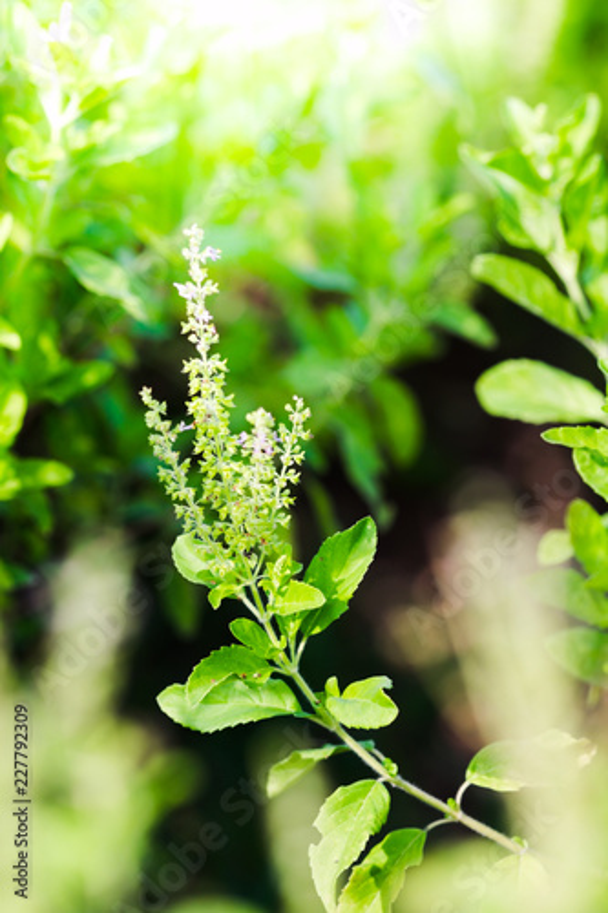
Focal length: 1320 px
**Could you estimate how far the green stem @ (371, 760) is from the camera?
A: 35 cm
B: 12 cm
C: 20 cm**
A

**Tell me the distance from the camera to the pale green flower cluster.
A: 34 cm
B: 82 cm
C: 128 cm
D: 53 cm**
A

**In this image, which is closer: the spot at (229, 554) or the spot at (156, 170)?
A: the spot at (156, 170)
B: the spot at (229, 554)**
B

